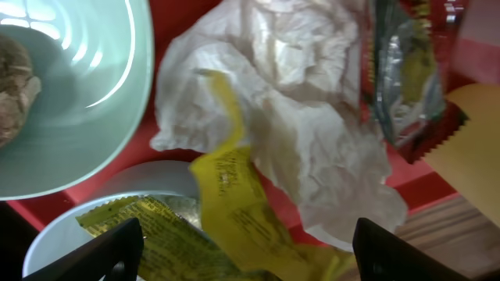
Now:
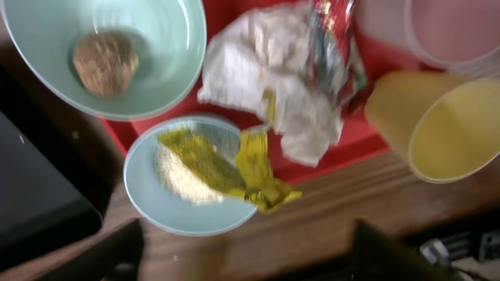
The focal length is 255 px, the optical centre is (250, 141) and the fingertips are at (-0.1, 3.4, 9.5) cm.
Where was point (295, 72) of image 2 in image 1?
[323, 97]
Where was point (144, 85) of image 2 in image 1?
[62, 122]
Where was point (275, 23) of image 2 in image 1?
[292, 11]
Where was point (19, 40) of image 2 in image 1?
out of view
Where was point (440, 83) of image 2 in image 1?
out of view
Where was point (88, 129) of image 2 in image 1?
out of view
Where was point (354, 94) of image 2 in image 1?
[421, 129]
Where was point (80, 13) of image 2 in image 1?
out of view
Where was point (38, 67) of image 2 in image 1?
out of view
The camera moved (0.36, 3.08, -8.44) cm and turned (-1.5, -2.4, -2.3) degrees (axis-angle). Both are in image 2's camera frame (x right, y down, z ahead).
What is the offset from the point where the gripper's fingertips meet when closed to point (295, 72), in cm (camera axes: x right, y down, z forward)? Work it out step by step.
In image 1: (323, 97)
Lens distortion: small
With the camera's turn undone = (323, 97) rotated by (1.5, 2.4, 2.3) degrees = (337, 93)
Shift in x = 337 - 295 = 42 px
Pixels from centre = 337 - 250 = 87 px
Depth = (focal length * move right - pixels from centre * move ahead) / shift = (255 * 0.36 - 87 * (-8.44)) / 42 = (91.8 - (-734.28)) / 42 = 826.08 / 42 = 19.7 cm
Right of the camera = (x - centre x) * depth / focal length = (295 - 250) * 19.7 / 255 = 3.5 cm
Down from the camera = (y - centre y) * depth / focal length = (72 - 141) * 19.7 / 255 = -5.3 cm
From the fingertips = (right, down, depth) - fingertips = (3.5, -5.3, 19.7) - (-0.1, 3.4, 9.5) = (3.6, -8.7, 10.2) cm
Would closing now pinch that exact spot? no
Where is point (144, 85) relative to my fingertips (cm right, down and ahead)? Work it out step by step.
In image 1: (62, 122)
Lens distortion: small
With the camera's turn undone = (62, 122) rotated by (1.5, 2.4, 2.3) degrees = (79, 109)
Shift in x = 79 - 144 = -65 px
Pixels from centre = 79 - 250 = -171 px
Depth = (focal length * move right - pixels from centre * move ahead) / shift = (255 * 0.36 - (-171) * (-8.44)) / (-65) = (91.8 - 1443.24) / (-65) = -1351.44 / (-65) = 20.8 cm
Right of the camera = (x - centre x) * depth / focal length = (144 - 250) * 20.8 / 255 = -8.6 cm
Down from the camera = (y - centre y) * depth / focal length = (85 - 141) * 20.8 / 255 = -4.6 cm
From the fingertips = (right, down, depth) - fingertips = (-8.6, -4.6, 20.8) - (-0.1, 3.4, 9.5) = (-8.5, -8.0, 11.3) cm
Would closing now pinch that exact spot? no
